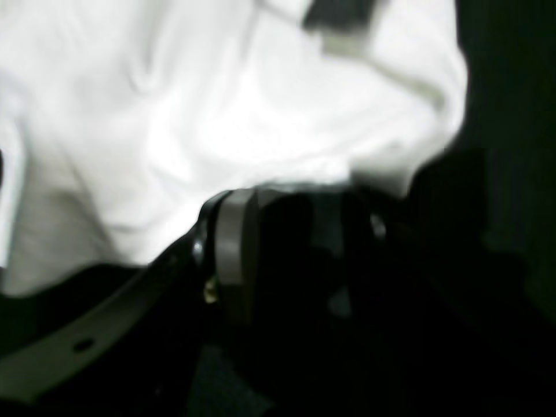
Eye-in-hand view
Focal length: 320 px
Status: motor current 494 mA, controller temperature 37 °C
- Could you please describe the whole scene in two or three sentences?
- A crumpled white cloth fills much of the upper part of the view, lying against a very dark background. Dark gripper parts reach in from the bottom of the photo, close to the cloth's lower edge. The image is blurry, so finer details are hard to make out.
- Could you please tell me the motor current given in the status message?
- 494 mA
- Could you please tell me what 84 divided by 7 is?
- 12
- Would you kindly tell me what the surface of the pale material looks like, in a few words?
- Soft folds and wrinkles
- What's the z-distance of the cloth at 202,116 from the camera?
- Close to 4.4 inches.
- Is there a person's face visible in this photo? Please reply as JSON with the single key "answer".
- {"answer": "no"}
